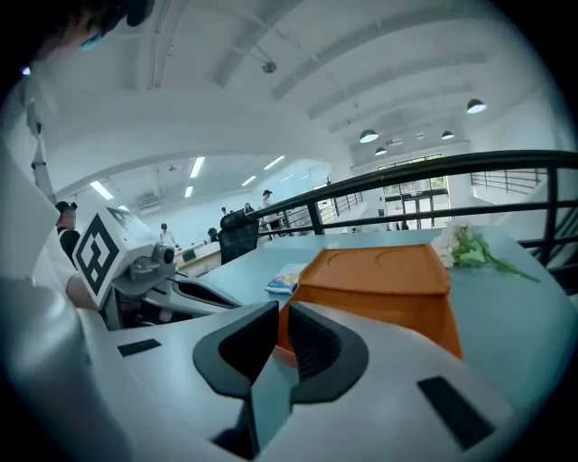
### The spot at pixel x=212, y=272 — depth?
66.2 cm

### Determine whether the spot at pixel x=245, y=257 or the spot at pixel x=385, y=289 is closer to the camera.
the spot at pixel x=385, y=289

### I'd like the distance from the camera to the spot at pixel x=227, y=305.
12.8 cm

